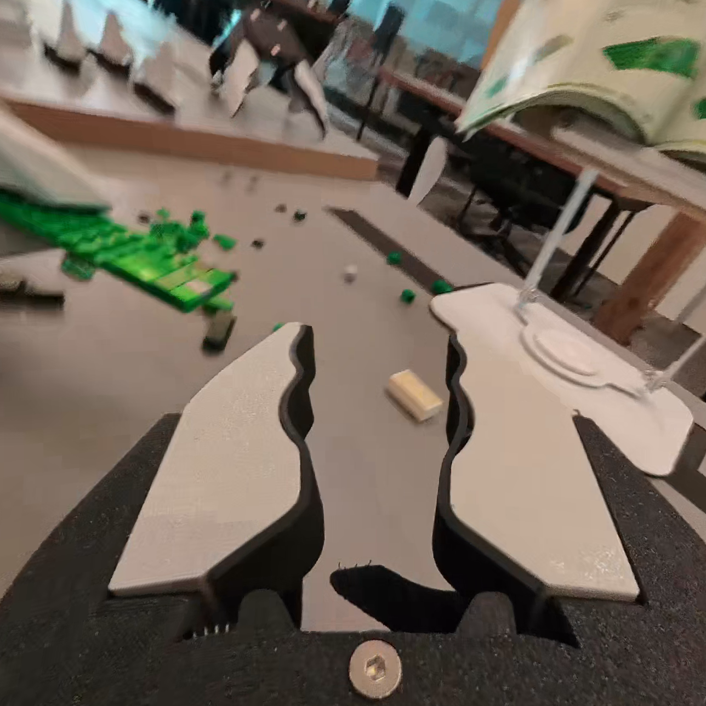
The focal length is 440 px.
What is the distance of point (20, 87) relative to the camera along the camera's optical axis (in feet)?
1.296

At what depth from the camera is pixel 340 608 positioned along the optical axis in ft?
0.533

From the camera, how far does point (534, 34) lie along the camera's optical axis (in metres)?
0.322

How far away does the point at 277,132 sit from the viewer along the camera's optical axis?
0.575 m

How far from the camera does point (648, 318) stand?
296.0cm

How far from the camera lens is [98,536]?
2.73 inches

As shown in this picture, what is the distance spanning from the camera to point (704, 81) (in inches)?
10.60

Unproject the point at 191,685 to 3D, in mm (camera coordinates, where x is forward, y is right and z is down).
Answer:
(48, -17, 36)

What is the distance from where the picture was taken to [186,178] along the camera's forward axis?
441mm

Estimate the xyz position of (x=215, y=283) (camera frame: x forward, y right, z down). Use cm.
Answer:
(18.7, -5.6, -2.8)

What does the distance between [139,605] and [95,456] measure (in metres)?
0.144

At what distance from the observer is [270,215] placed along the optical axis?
1.428 ft

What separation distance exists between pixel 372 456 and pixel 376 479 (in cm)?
1.5

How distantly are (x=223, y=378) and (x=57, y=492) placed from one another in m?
0.111

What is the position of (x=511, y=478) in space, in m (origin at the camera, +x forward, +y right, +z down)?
(0.076, 0.028, 0.022)
